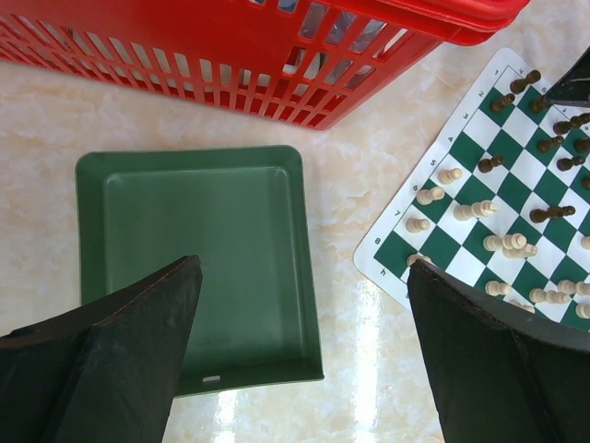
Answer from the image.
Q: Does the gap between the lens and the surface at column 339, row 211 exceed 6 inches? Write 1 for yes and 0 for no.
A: 1
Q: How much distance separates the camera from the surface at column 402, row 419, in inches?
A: about 14.3 inches
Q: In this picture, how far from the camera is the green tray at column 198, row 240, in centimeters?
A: about 34.7 centimeters
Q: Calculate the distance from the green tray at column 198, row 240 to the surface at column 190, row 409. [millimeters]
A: about 156 millimeters
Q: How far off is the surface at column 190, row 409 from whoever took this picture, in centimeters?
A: about 32.9 centimeters
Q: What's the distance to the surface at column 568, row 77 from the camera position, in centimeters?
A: about 37.8 centimeters
